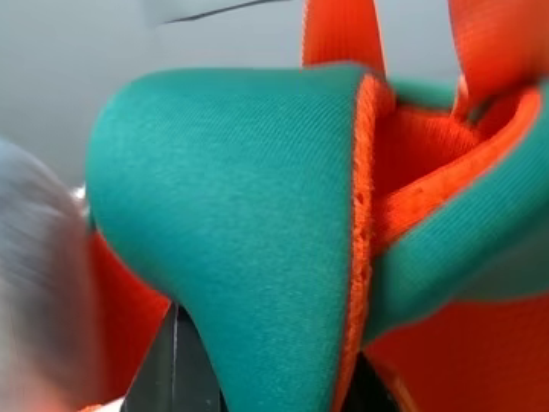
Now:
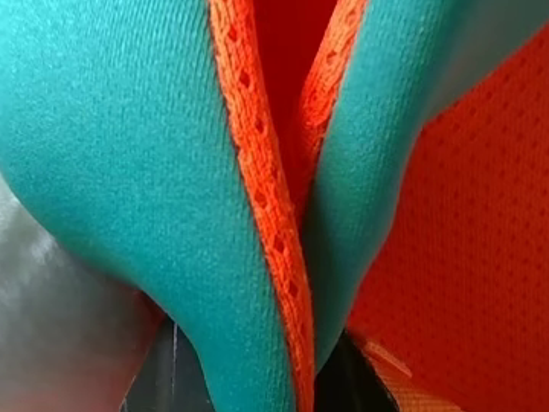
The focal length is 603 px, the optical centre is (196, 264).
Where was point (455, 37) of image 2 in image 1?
on the gripper
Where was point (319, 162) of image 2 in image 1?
moved
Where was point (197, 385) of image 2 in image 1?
on the gripper
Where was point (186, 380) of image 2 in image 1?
on the gripper
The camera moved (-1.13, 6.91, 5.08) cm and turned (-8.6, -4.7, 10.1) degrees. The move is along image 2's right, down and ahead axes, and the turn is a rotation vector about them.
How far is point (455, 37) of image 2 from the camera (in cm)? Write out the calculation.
In image 1: it moves with the camera, so can't triangulate
Estimated depth ≈ 6.6 cm
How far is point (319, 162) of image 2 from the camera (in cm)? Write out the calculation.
In image 1: it moved, so can't triangulate
Estimated depth ≈ 7.1 cm
